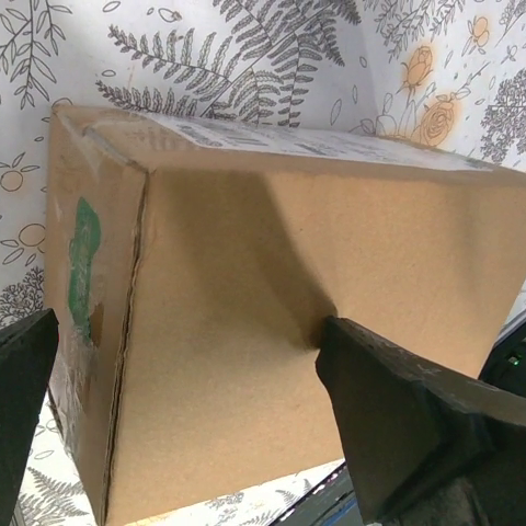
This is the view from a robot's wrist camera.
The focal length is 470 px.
Suppose the photo fades out column by column, beginning on the right. Is the green label at x=87, y=236 gone before the middle of the picture? Format: JSON
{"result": "no"}
If we cropped this photo down to only its right half, would the green label at x=87, y=236 still be in it? Format: JSON
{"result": "no"}
